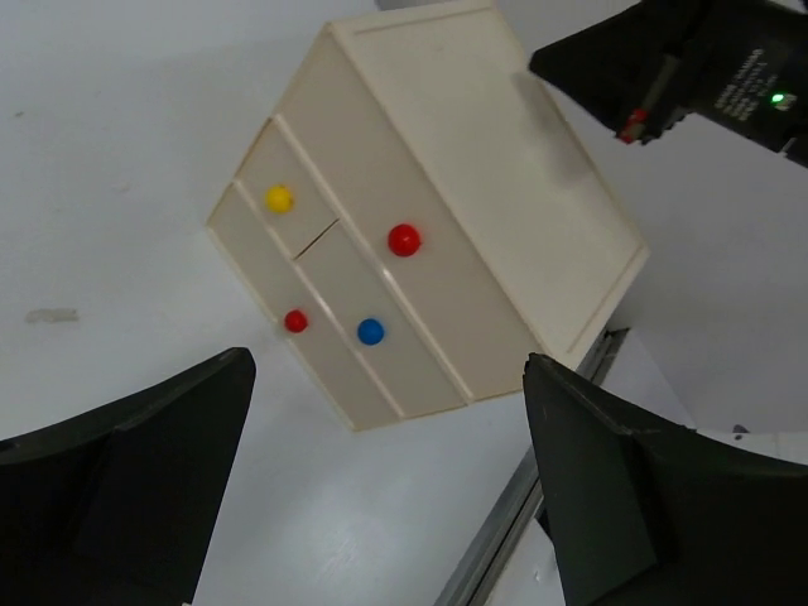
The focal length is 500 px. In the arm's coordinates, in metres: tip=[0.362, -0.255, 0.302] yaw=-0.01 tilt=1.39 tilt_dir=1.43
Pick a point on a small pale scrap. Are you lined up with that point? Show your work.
Small pale scrap: at (59, 314)
Where the gripper would land if lowered vertically: (173, 470)
Error right in the image: about -0.097 m
Error up in the image: about 0.096 m
Image right, in the arm's axes = (cos(yaw), sin(yaw)) = (cos(-0.01), sin(-0.01)) = (1.000, -0.010)
Image up, in the arm's axes = (-sin(yaw), cos(yaw)) = (0.010, 1.000)
Move = error right * image right + error up * image up = -0.097 * (1.000, -0.010) + 0.096 * (0.010, 1.000) = (-0.096, 0.097) m
New position = tip + move = (0.362, -0.255) + (-0.096, 0.097) = (0.266, -0.158) m
Distance to move = sqrt((-0.096)^2 + 0.097^2) = 0.136 m
Lined up (within 0.02 m)? 0.136 >= 0.02, so no
